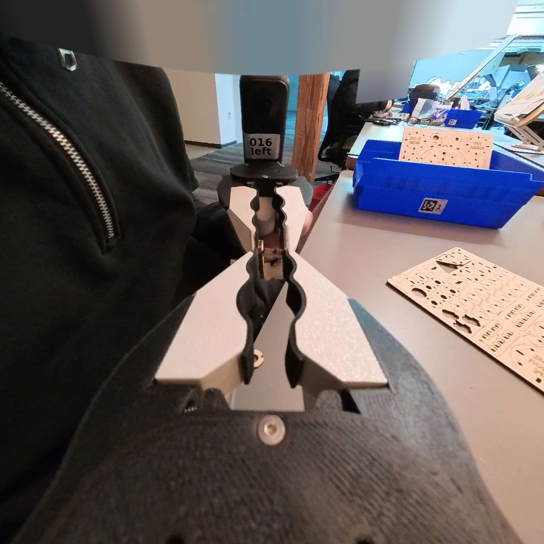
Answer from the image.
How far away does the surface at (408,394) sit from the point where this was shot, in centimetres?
6.0

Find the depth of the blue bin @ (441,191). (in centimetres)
42.0

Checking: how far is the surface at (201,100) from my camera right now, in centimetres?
354.3

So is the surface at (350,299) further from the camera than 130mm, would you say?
no

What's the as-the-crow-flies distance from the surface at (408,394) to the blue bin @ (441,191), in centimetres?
48.7

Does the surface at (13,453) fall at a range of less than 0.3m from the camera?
yes

